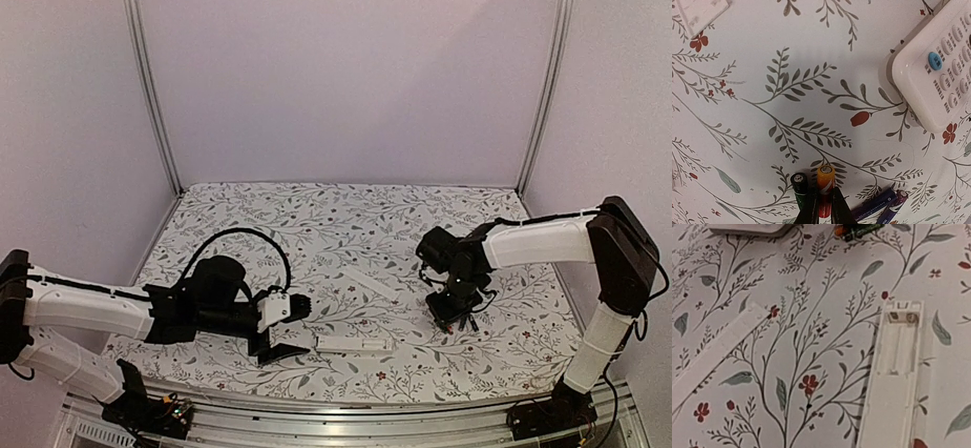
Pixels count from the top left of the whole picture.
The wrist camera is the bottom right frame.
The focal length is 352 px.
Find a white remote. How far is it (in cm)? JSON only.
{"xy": [886, 420], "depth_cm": 19.5}
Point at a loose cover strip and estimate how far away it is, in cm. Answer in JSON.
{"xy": [706, 363], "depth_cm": 28.6}
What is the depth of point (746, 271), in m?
0.341
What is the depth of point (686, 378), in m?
0.285
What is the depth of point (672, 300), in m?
0.356
